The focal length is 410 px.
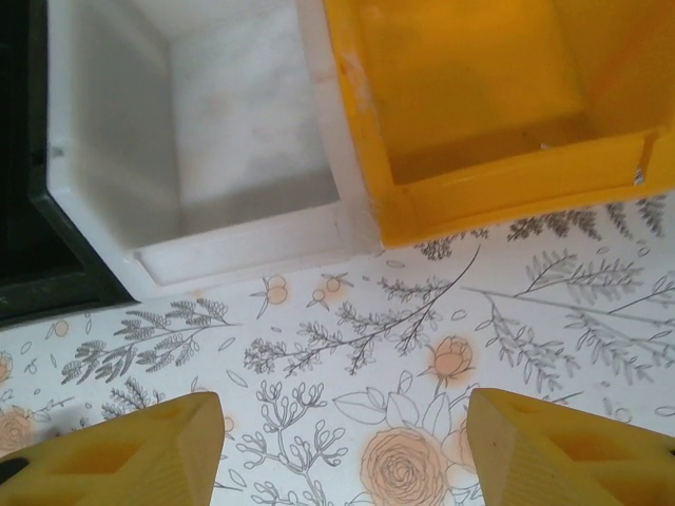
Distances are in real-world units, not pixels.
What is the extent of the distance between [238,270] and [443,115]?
0.131 metres

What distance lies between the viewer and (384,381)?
7.74 inches

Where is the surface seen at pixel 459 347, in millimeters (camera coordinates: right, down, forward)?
(56, 44, 193)

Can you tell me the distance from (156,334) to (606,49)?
26.5cm

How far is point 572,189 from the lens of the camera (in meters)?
0.162

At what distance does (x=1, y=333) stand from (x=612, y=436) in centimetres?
30.8

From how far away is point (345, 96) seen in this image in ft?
0.532

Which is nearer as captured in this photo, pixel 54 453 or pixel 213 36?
pixel 54 453

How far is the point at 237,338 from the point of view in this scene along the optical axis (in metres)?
0.216

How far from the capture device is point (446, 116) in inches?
8.46

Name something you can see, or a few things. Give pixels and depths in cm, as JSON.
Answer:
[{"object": "black bin", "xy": [42, 285], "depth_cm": 19.3}, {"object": "white bin", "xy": [243, 248], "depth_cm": 18.4}]

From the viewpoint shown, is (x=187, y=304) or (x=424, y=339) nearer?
(x=424, y=339)

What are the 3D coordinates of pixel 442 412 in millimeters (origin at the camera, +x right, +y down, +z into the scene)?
(47, 74, 189)

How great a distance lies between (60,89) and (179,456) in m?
0.172

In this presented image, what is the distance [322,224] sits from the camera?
0.178 meters

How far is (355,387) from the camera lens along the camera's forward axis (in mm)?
199

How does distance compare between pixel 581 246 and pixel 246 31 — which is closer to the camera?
pixel 581 246

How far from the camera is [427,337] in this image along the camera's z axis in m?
0.196
